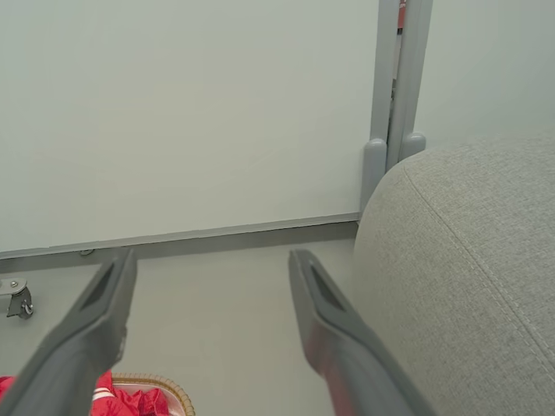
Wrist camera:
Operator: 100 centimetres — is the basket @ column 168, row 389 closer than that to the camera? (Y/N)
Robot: Y
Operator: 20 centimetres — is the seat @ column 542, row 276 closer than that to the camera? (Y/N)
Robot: N
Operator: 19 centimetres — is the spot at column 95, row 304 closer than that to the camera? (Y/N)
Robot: Y
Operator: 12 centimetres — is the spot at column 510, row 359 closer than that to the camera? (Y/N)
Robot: N
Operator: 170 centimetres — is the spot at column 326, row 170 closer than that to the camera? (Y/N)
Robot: Y
